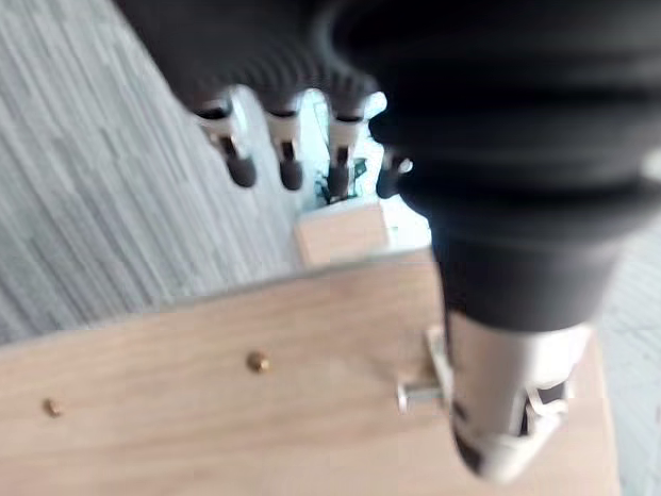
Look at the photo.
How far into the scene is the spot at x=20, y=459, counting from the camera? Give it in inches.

Approximately 3.3 inches.

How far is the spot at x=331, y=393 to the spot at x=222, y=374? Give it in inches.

The distance is about 1.4 inches.

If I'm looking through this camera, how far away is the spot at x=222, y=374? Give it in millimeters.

The spot at x=222, y=374 sits about 102 millimeters away.

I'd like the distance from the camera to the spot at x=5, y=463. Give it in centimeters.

It's 8.4 centimeters away.

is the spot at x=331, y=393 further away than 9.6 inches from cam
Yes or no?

No.

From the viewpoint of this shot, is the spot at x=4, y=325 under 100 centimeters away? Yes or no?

Yes.

